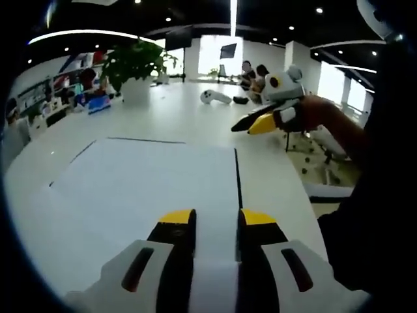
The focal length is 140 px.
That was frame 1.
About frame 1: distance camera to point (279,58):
390 centimetres
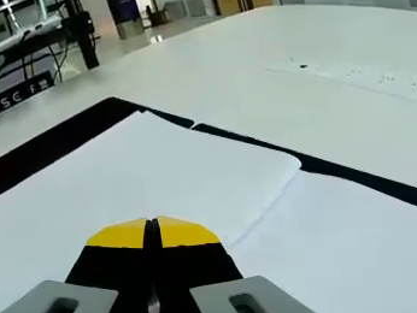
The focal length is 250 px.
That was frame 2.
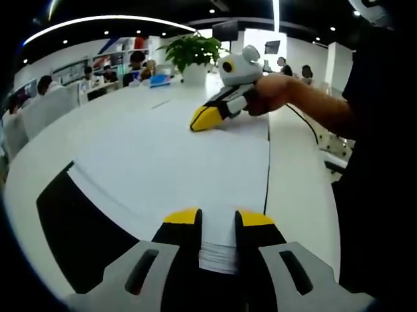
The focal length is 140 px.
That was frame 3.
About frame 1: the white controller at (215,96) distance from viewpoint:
53 centimetres
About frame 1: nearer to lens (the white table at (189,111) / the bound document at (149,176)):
The bound document
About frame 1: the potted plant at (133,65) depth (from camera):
41 centimetres
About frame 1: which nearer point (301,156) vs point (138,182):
Point (138,182)
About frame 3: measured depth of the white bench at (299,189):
14 centimetres
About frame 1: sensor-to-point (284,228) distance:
11 centimetres
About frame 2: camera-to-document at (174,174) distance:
18 centimetres
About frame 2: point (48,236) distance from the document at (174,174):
10 centimetres
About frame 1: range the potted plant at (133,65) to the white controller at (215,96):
37 centimetres
